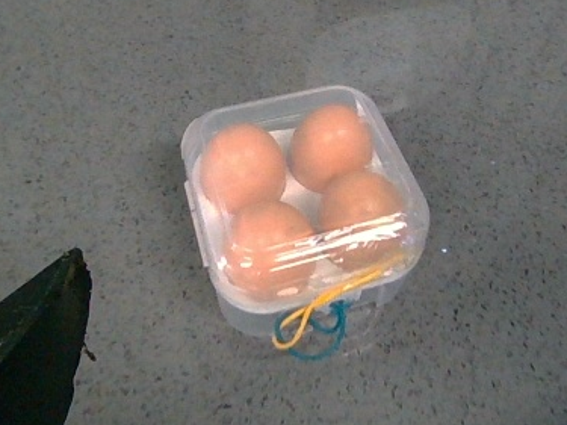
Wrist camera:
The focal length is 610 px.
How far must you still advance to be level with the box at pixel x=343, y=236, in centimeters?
12.0 cm
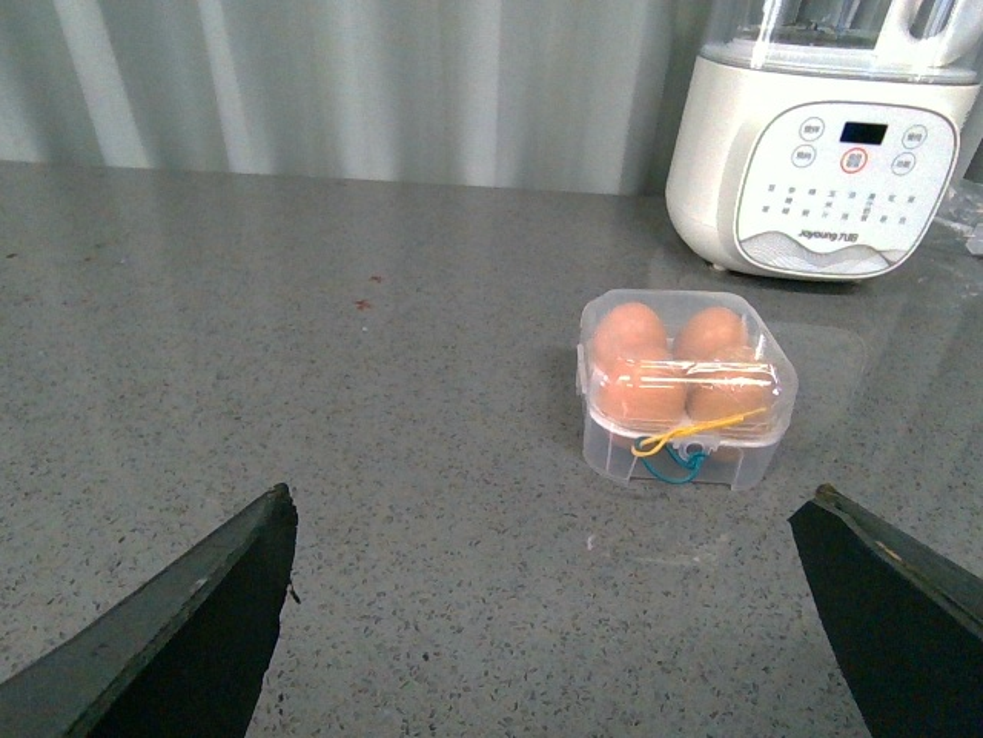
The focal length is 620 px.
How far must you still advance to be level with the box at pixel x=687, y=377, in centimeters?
17.0 cm
